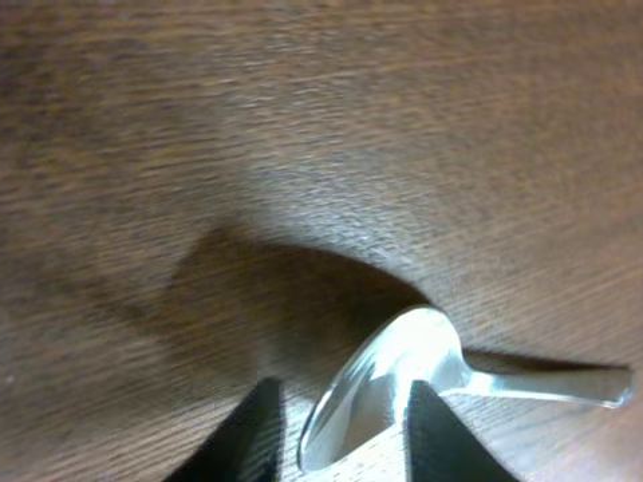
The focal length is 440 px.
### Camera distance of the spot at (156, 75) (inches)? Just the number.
2.9

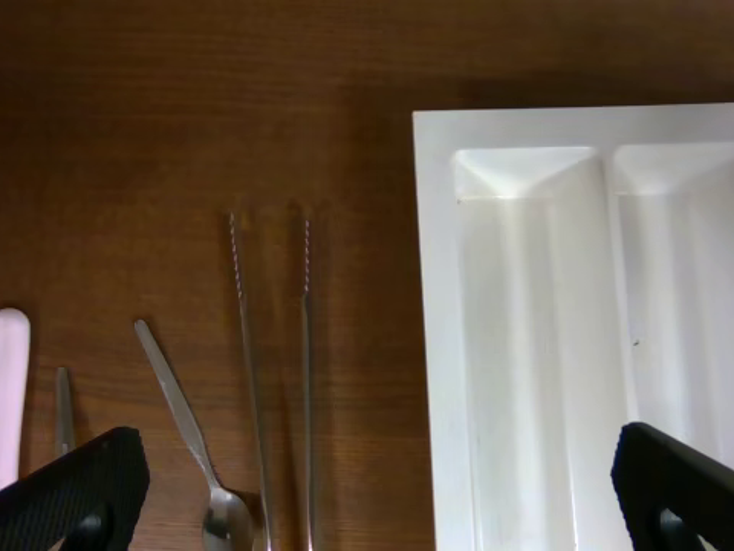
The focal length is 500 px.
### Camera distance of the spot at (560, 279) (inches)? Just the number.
10.6

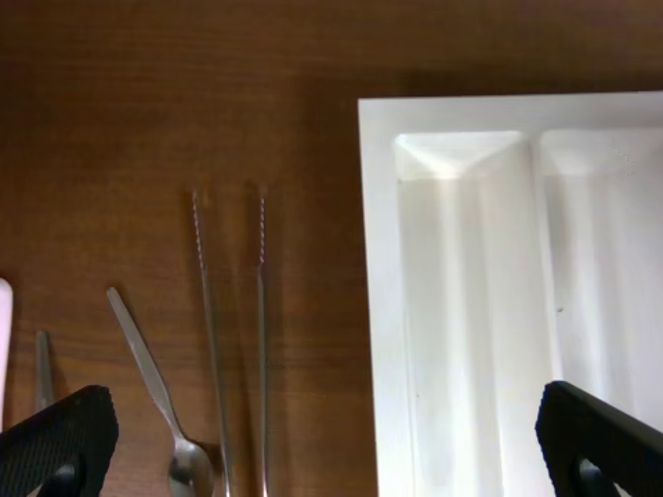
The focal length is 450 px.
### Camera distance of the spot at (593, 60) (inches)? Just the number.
11.7

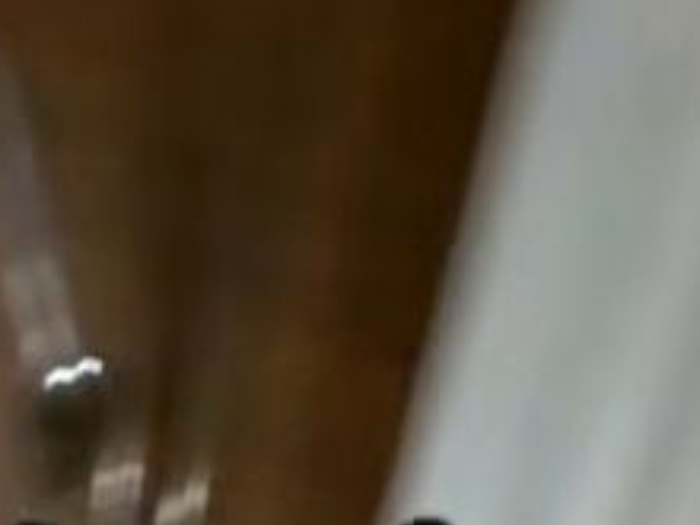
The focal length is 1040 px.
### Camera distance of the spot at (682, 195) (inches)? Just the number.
11.1

